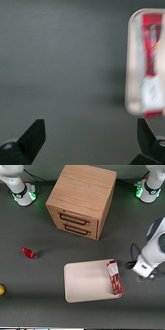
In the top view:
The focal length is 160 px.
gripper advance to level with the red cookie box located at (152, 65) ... 187 mm.
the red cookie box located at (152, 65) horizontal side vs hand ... Right.
